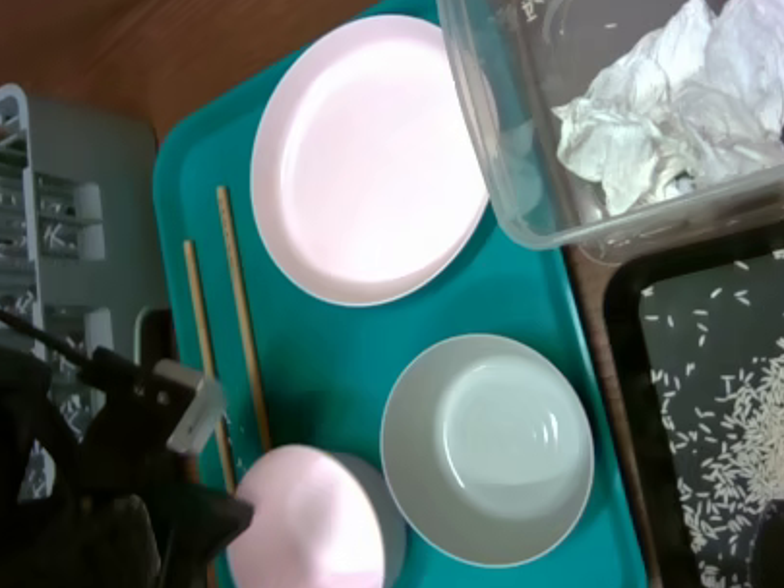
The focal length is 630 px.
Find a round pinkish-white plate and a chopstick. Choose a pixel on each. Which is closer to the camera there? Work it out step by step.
Round pinkish-white plate: pixel (370, 198), depth ≈ 41.2 cm
Chopstick: pixel (190, 248), depth ≈ 48.8 cm
Depths: 41.2 < 48.8
Closer: round pinkish-white plate
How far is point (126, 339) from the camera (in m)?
0.462
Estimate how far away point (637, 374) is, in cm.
33.0
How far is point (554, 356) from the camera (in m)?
0.352
